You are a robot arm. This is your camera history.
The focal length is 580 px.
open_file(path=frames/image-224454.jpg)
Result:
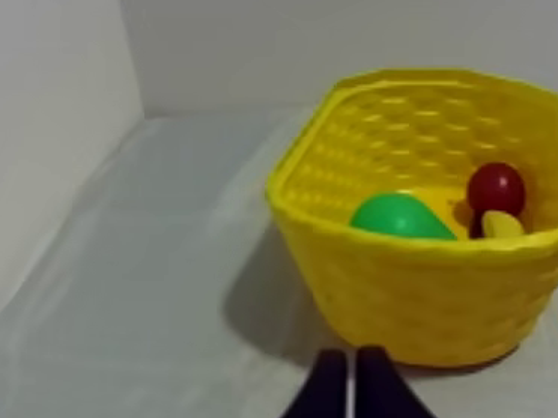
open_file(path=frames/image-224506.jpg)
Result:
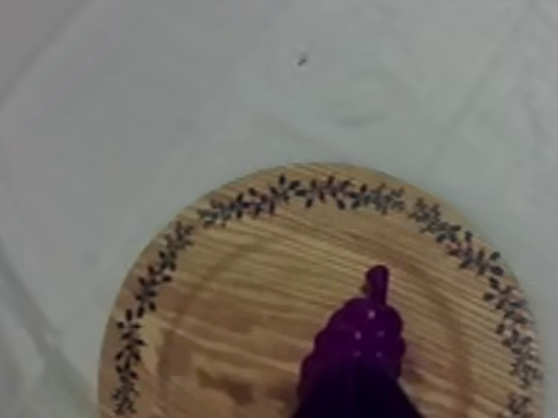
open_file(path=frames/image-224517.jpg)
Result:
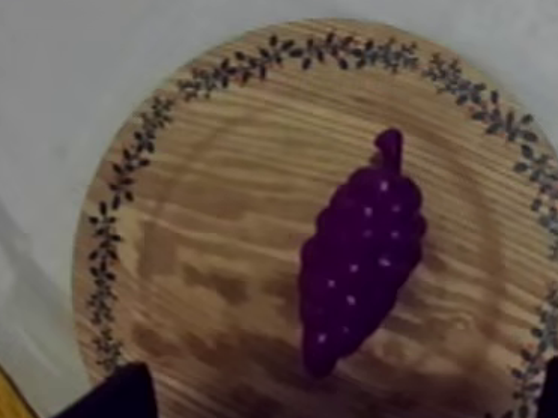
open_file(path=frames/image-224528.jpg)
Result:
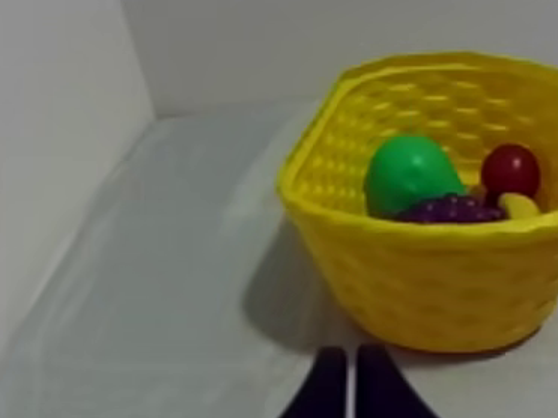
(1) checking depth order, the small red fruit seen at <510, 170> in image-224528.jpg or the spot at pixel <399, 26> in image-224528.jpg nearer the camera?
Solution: the small red fruit seen at <510, 170> in image-224528.jpg
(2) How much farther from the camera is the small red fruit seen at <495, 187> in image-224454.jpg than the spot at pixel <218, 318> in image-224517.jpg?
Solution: 6.0 cm
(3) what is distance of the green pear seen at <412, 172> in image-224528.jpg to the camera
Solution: ~38.1 cm
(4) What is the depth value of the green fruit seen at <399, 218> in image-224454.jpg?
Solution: ~37.1 cm
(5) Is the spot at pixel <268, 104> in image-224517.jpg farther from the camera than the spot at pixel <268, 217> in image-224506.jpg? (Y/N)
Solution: N
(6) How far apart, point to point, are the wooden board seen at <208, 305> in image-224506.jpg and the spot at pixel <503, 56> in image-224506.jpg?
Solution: ~31.3 cm
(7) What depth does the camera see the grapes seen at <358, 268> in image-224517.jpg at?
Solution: ~30.9 cm
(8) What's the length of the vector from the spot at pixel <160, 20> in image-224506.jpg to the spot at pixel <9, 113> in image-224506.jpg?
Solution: ~18.3 cm
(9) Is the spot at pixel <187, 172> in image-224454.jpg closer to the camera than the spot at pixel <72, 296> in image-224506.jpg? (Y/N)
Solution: N
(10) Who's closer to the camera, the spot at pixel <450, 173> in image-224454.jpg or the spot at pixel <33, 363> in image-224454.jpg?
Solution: the spot at pixel <33, 363> in image-224454.jpg
